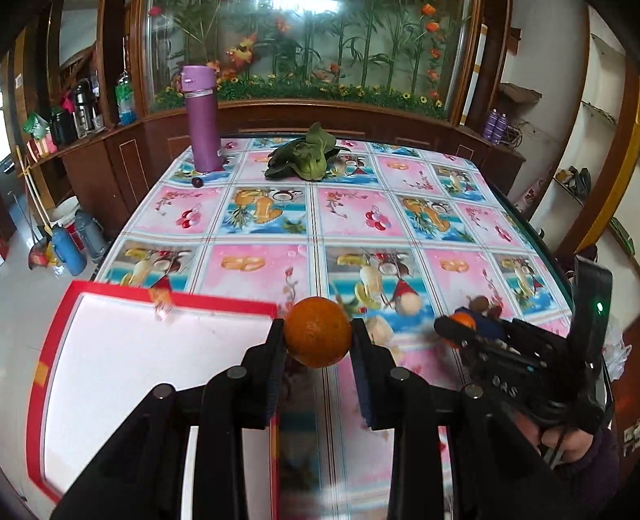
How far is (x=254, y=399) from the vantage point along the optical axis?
0.069 metres

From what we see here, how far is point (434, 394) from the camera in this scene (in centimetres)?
7.0

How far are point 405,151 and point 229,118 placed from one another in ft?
3.022

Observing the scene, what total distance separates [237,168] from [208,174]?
0.060 meters

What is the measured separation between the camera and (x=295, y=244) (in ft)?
1.051

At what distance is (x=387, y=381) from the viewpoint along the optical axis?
0.248ft

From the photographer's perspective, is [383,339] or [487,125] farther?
[487,125]

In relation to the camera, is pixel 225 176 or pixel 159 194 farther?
pixel 225 176

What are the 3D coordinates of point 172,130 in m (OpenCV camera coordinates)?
(-0.767, -0.685, 1.015)

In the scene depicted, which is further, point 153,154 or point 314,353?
point 153,154

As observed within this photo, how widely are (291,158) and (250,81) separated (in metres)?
1.002

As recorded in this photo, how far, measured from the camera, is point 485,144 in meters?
1.133

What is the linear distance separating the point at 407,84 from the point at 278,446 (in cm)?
157.0

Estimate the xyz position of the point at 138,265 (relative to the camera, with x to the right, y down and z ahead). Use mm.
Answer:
(-234, 6, 262)

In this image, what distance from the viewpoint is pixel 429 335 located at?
245 mm

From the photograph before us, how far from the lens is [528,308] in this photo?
11.06 inches

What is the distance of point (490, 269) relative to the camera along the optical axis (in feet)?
1.080

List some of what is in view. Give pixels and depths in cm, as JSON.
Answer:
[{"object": "purple flask", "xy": [203, 122], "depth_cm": 37.4}, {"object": "small dark fruit", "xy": [197, 182], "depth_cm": 39.4}, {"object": "green bok choy", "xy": [307, 154], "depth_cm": 39.0}]
